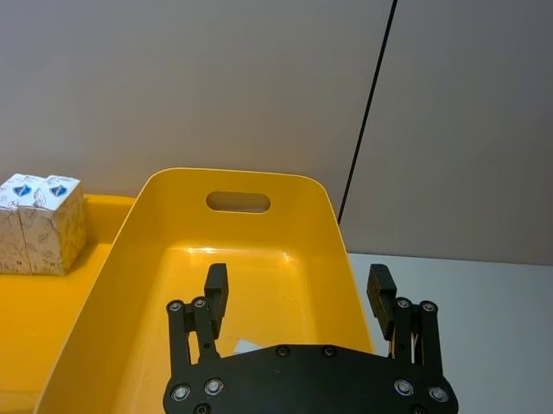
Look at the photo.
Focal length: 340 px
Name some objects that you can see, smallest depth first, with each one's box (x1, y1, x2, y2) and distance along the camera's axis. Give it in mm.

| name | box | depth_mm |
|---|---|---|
| white tissue pack | [19, 175, 86, 275] | 344 |
| white tissue pack | [0, 174, 44, 274] | 353 |
| yellow plastic bin | [0, 195, 134, 414] | 353 |
| yellow plastic bin | [35, 168, 372, 414] | 459 |

